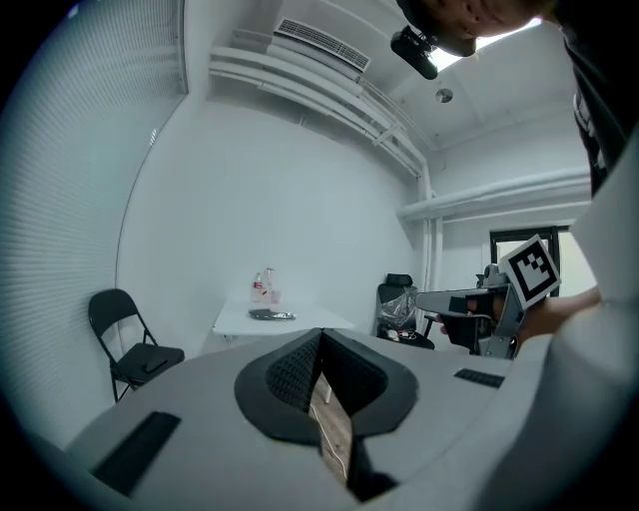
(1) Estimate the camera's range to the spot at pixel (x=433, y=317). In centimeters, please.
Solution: 137.3 centimeters.
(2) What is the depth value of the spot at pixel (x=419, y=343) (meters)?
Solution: 1.257 meters.
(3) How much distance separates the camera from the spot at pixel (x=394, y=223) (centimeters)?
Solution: 212.8 centimeters.
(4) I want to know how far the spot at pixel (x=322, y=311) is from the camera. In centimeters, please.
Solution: 117.7 centimeters.
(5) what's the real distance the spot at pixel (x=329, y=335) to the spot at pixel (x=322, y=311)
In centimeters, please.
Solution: 115.4 centimeters.
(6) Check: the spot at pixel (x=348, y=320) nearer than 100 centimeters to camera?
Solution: No.
